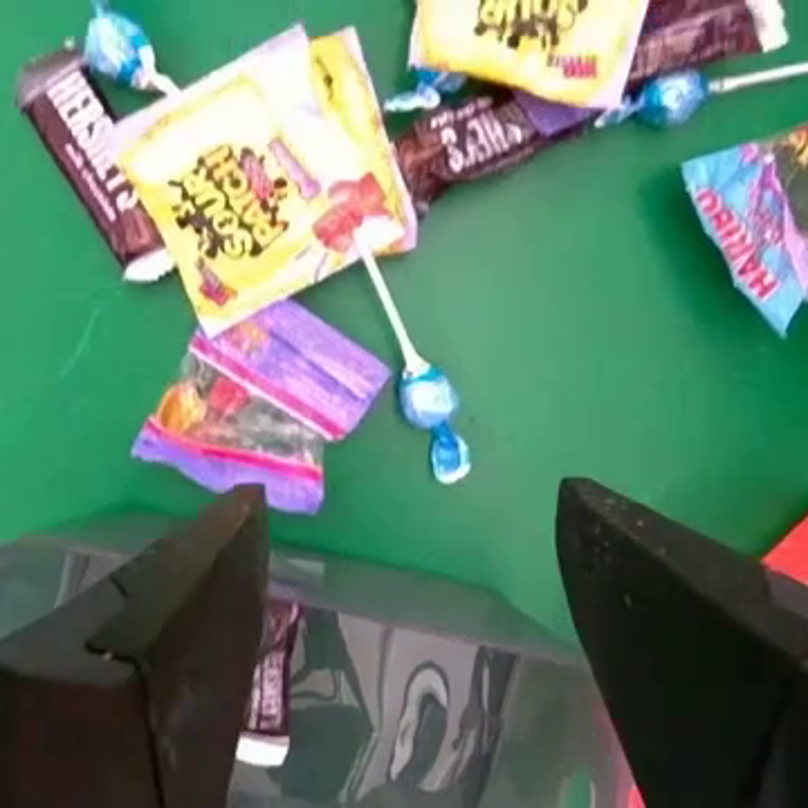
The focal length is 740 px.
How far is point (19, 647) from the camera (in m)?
0.061
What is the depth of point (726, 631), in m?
0.067
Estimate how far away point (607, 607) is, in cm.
9.0
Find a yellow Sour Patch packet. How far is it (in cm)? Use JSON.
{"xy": [544, 46], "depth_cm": 24.5}
